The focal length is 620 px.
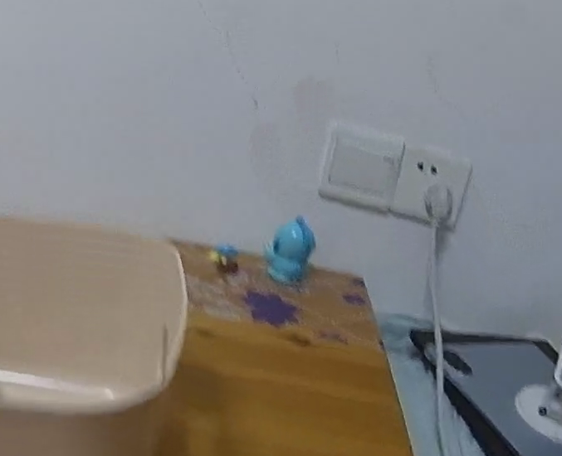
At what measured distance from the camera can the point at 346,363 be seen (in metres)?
0.528

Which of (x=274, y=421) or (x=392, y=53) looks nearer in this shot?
(x=274, y=421)

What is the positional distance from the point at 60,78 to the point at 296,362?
17.33 inches

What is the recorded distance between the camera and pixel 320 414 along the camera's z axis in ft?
1.452

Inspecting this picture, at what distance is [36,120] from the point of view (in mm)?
705

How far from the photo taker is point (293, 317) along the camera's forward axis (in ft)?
1.962

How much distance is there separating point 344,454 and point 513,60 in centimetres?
52.2

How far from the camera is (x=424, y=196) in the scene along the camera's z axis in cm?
73.5

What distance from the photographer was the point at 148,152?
2.368ft

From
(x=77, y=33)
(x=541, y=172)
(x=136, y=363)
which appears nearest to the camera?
(x=136, y=363)

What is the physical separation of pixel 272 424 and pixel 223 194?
1.220ft

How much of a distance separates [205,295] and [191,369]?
0.146 m

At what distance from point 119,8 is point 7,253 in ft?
1.333

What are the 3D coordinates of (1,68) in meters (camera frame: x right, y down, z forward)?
(-0.324, -0.210, 0.684)

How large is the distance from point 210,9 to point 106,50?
12.7cm

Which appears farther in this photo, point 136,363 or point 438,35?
point 438,35

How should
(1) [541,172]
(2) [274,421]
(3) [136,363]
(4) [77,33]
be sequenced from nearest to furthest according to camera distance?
(3) [136,363], (2) [274,421], (4) [77,33], (1) [541,172]

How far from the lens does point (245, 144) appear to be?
72.1cm

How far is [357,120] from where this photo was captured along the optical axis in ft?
2.350

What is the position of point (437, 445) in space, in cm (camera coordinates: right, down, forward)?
(15.3, 19.9, 55.1)

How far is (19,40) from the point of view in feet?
2.219

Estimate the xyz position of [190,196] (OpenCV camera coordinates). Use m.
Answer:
(-0.106, -0.038, 0.737)

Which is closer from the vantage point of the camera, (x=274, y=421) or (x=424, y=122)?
(x=274, y=421)
